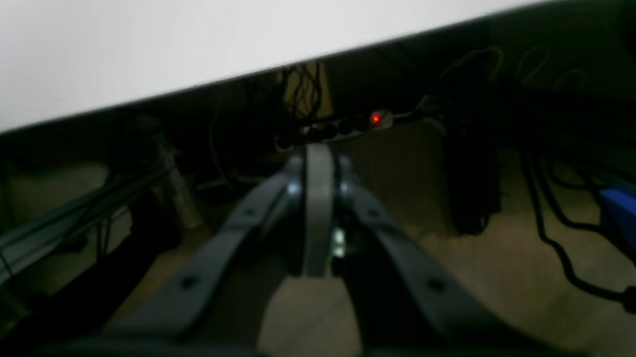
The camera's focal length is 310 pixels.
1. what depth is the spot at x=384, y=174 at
About 87 centimetres from the camera.
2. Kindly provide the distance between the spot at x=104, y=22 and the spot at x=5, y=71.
Estimated: 6 centimetres.
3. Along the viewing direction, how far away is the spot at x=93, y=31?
Depth: 14 centimetres.
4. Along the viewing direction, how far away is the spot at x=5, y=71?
Maybe 15 centimetres.
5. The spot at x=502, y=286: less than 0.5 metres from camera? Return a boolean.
false
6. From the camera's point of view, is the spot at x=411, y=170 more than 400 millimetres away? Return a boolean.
true
